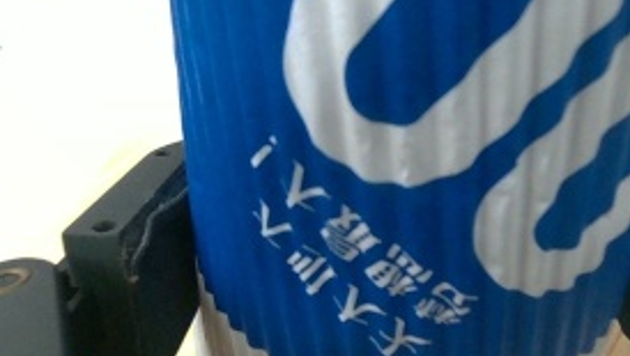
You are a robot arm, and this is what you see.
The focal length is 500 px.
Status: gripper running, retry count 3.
Q: Looking at this photo, what's the depth of the surface at x=166, y=3? Roughly is fine.
A: approx. 0.35 meters
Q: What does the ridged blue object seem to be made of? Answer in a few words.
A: Corrugated paper or cardboard
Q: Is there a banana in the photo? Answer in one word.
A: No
Q: Let me know the depth of the blue cup at x=431, y=152. Roughly is fine.
A: approx. 0.05 meters
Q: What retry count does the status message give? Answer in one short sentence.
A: The retry count is 3.
Q: How much is the distance from the blue cup at x=431, y=152 to the surface at x=228, y=354? Roughly is fine.
A: approx. 0.05 meters
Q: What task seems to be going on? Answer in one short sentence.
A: A gripper seems to be grasping or reaching around a ridged cup.
